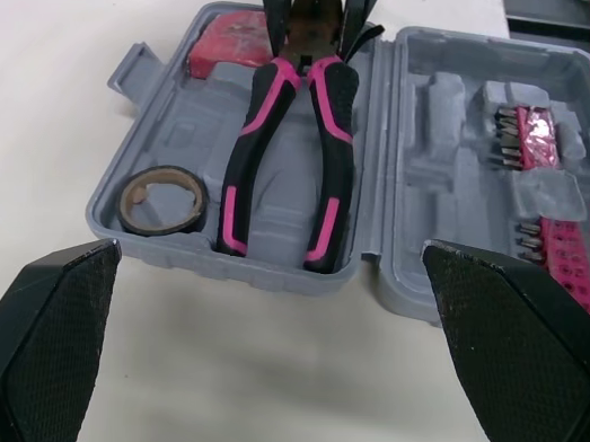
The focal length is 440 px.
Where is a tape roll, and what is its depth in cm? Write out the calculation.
Pixel: (133, 194)
Endpoints: (119, 201), (207, 201)
Span in the image = 207 − 119 = 88 px
Physical span ≈ 4.2 cm
Depth = focal length × physical span ÷ span in the image = 440 × 4.2 ÷ 88 = 21.0 cm
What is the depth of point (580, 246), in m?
0.185
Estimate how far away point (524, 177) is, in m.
0.210
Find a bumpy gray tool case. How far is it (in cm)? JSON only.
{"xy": [434, 85], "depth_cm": 25.0}
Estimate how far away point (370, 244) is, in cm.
18.6
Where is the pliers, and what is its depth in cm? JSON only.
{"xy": [318, 33], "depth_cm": 21.3}
